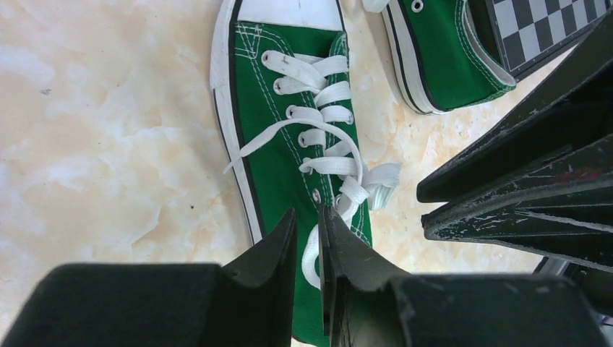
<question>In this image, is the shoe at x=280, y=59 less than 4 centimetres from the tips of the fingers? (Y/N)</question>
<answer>N</answer>
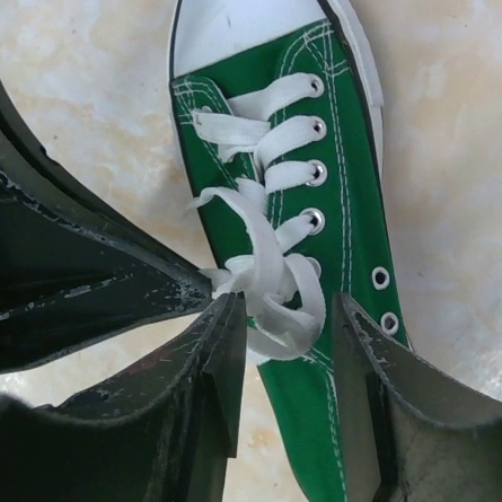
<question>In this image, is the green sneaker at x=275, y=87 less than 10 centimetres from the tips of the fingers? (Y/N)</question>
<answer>Y</answer>
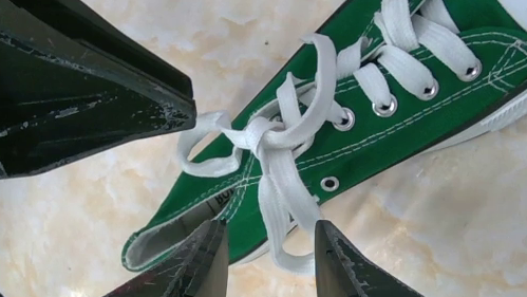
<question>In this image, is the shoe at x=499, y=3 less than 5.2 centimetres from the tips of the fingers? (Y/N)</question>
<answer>N</answer>
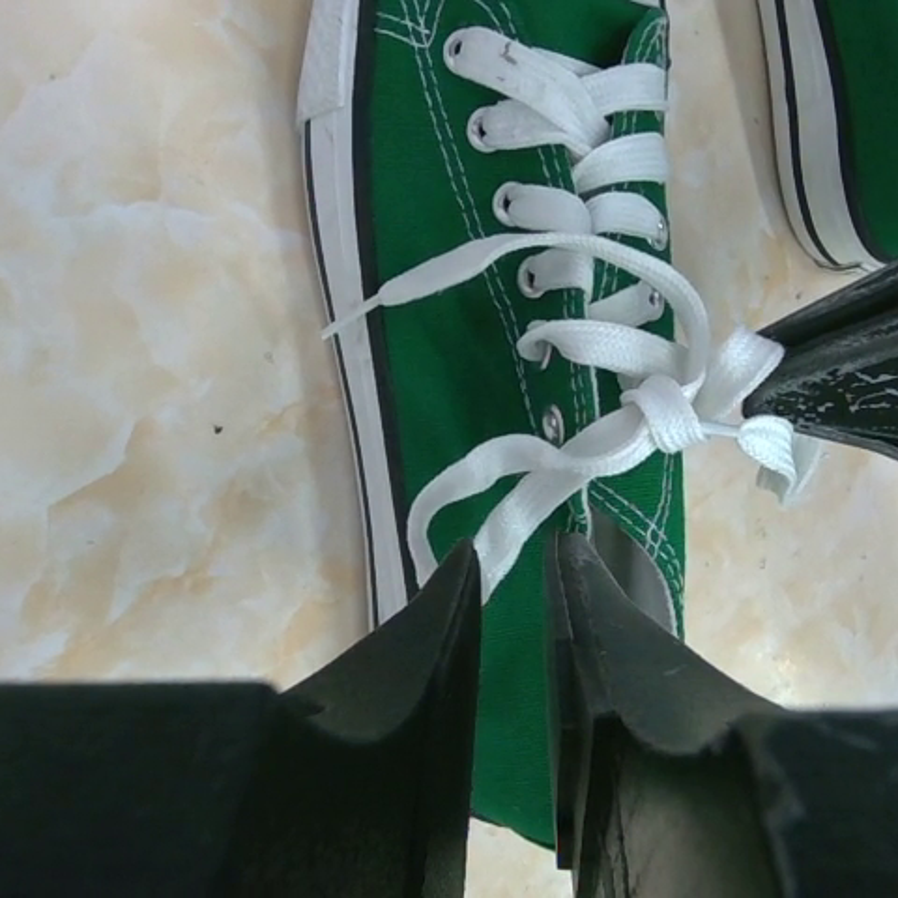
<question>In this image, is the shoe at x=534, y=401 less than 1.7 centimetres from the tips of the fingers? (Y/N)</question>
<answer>N</answer>
